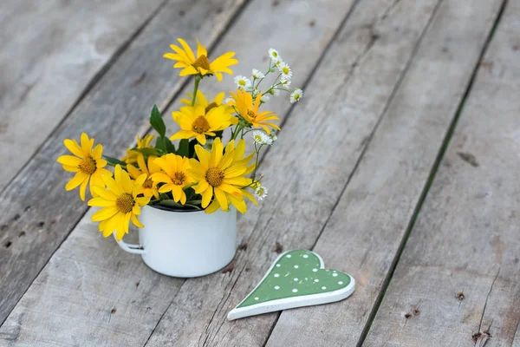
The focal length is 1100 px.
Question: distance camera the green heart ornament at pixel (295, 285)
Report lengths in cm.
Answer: In camera coordinates, the green heart ornament at pixel (295, 285) has a depth of 88 cm.

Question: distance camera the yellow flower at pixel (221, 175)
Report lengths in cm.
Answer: In camera coordinates, the yellow flower at pixel (221, 175) has a depth of 81 cm.

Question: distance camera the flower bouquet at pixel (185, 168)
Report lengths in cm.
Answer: In camera coordinates, the flower bouquet at pixel (185, 168) has a depth of 81 cm.

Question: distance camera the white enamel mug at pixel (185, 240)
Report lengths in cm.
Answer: In camera coordinates, the white enamel mug at pixel (185, 240) has a depth of 86 cm.

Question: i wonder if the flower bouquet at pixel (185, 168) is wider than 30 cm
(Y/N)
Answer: N

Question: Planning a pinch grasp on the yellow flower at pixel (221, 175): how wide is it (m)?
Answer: The estimated width of the yellow flower at pixel (221, 175) is 0.05 m.

